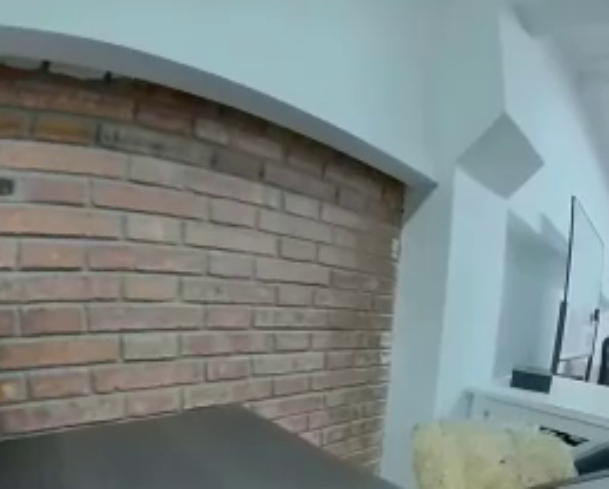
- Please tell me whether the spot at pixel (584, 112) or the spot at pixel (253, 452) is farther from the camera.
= spot at pixel (584, 112)
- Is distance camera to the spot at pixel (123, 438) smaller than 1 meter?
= Yes.
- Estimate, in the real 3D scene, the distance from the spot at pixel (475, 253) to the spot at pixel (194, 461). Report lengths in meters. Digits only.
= 1.09
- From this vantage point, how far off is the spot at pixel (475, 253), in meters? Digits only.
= 1.18
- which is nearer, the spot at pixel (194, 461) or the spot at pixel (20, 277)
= spot at pixel (194, 461)
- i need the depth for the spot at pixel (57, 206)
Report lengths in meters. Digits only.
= 0.63
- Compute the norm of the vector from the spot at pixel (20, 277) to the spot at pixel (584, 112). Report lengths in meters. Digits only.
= 3.78
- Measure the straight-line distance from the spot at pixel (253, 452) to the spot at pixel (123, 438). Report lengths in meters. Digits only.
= 0.25
